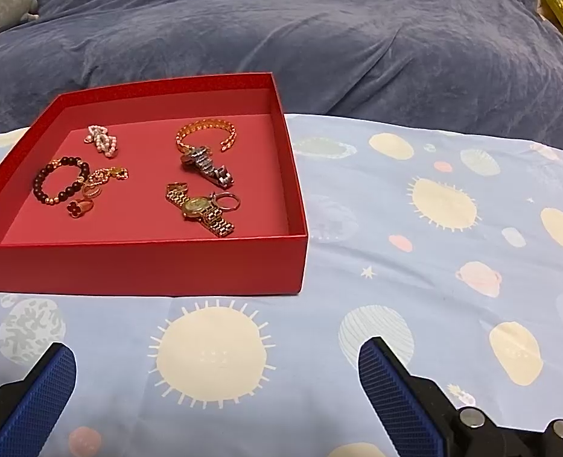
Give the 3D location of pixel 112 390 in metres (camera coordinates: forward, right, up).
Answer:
(0.171, -0.088, -0.088)

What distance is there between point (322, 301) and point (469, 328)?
0.331ft

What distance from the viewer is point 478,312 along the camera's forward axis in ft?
0.730

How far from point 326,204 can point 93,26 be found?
0.874 meters

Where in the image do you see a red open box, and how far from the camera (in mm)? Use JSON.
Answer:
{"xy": [128, 267], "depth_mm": 196}

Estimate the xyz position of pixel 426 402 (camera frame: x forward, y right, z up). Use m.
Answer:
(0.076, 0.036, -0.040)

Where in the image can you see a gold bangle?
(207, 134)

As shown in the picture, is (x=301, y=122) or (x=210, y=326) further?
(x=301, y=122)

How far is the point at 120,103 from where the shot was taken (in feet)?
1.182

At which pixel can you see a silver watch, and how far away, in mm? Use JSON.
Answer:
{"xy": [210, 164], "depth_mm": 301}

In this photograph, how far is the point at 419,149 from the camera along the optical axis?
0.367 m

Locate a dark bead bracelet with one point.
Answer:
(60, 183)

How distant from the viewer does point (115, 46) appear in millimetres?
708

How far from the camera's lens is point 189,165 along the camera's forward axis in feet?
1.052

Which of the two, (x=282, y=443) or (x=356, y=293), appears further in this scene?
(x=356, y=293)

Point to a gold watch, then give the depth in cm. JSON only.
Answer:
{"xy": [205, 208], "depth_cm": 26.4}

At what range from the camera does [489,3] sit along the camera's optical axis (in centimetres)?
90.6

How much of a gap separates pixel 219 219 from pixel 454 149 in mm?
274

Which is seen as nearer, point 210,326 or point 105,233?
point 210,326

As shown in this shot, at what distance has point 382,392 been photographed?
9.3 centimetres

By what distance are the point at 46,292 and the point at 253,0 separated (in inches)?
35.74

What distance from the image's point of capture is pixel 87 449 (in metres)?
0.144
